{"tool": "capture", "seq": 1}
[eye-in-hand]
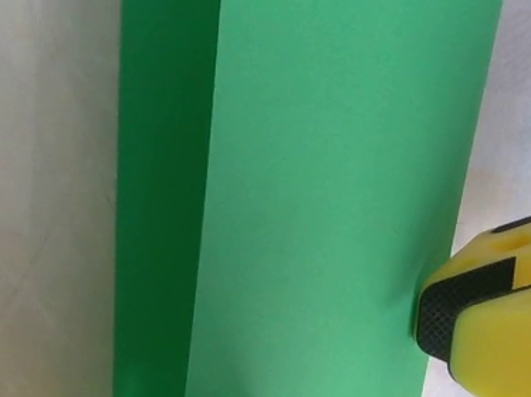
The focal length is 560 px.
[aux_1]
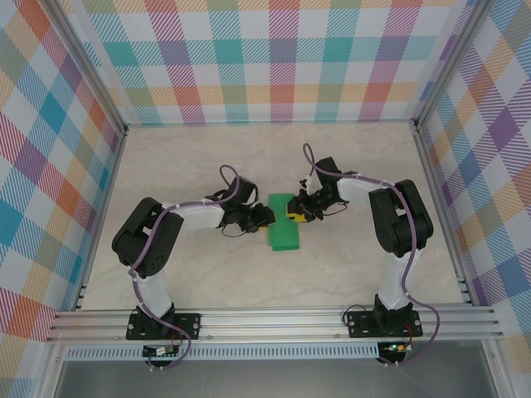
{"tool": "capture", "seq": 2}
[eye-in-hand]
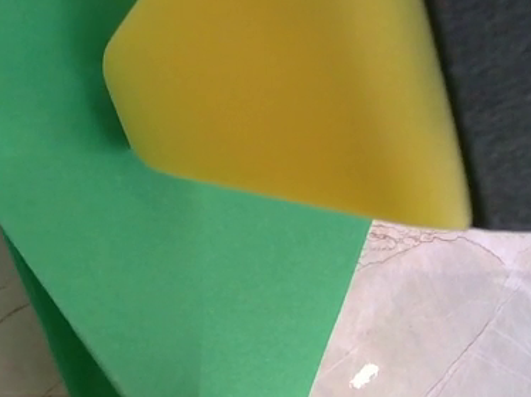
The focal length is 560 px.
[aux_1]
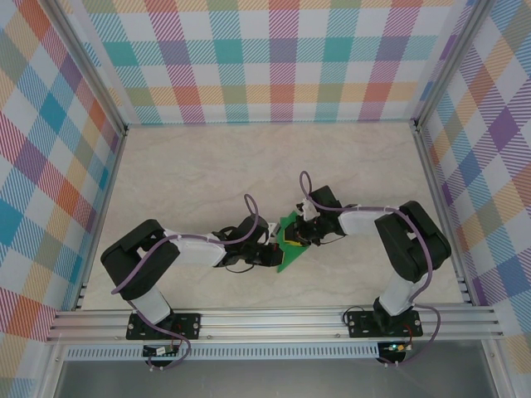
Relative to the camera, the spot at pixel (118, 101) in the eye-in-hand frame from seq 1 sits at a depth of 3.5 in.
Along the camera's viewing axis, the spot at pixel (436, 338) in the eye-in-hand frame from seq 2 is 6.4 in out.
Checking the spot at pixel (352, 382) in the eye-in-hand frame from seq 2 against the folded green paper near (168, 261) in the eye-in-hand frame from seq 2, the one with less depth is the folded green paper near (168, 261) in the eye-in-hand frame from seq 2.
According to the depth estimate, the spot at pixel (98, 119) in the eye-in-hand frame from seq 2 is 3.0 in from the camera.
